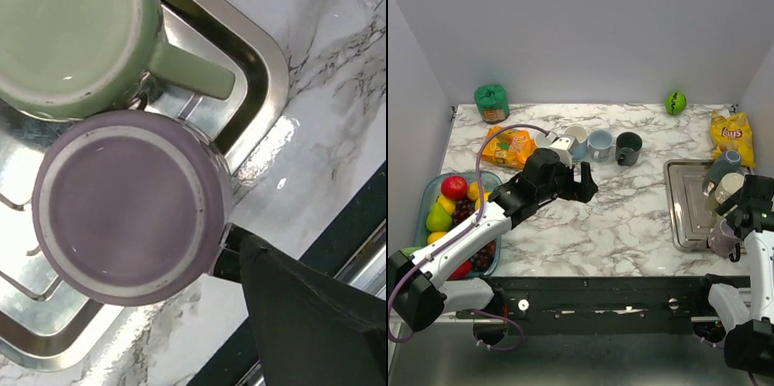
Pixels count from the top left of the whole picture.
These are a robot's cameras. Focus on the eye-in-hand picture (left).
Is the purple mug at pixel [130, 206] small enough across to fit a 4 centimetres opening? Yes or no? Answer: no
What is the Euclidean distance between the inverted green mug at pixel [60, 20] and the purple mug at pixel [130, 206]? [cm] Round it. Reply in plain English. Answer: About 8 centimetres apart.
